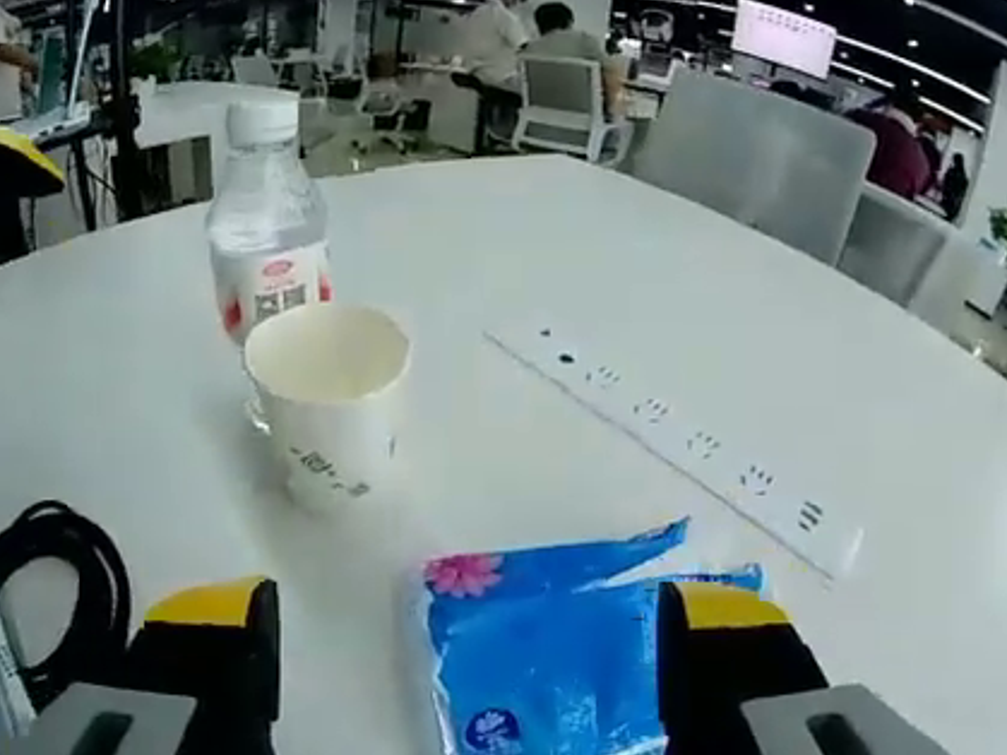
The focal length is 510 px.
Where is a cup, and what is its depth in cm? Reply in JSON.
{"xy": [325, 364], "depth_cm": 21.8}
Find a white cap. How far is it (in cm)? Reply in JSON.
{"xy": [260, 121], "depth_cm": 19.4}
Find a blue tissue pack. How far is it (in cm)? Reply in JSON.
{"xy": [539, 669], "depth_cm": 16.1}
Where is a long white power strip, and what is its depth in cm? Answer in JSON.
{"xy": [763, 489], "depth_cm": 26.7}
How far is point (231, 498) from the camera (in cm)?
24.1
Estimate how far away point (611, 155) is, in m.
2.300
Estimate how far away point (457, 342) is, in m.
0.375
